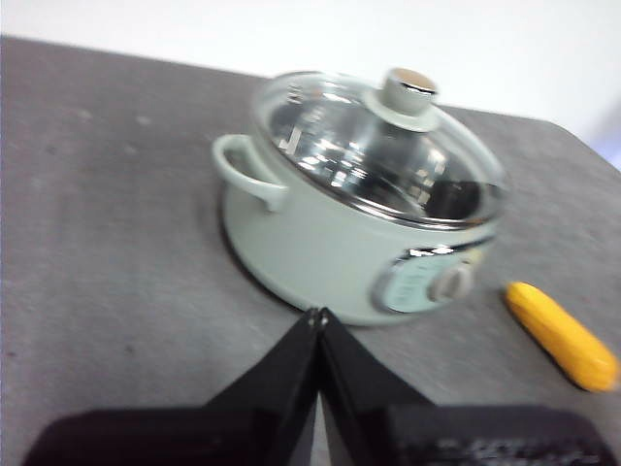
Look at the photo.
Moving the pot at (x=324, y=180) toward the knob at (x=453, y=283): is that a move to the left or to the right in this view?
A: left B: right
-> B
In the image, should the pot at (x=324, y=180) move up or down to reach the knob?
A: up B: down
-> B
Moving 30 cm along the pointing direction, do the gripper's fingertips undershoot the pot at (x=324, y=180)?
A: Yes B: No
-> B
